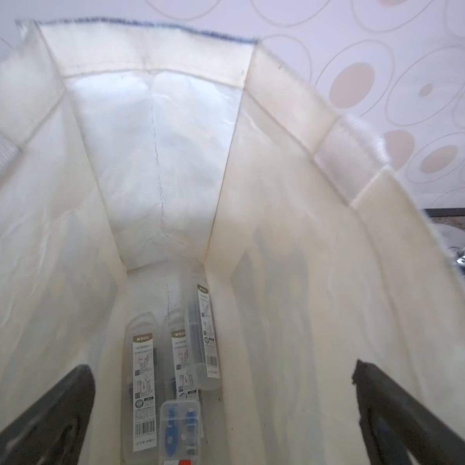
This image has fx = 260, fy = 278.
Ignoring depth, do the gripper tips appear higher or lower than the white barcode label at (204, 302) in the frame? Lower.
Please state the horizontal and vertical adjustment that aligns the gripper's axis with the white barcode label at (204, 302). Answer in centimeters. 2.5 cm left, 15.3 cm down.
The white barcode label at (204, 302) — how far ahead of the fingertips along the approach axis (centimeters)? 21.4 cm.
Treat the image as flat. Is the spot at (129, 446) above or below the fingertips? Below.
